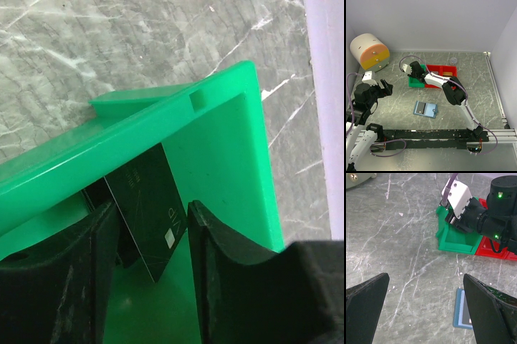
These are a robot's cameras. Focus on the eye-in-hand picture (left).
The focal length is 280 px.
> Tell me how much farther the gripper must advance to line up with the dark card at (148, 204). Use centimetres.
About 0.9 centimetres
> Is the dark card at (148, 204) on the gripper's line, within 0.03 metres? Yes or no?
Yes
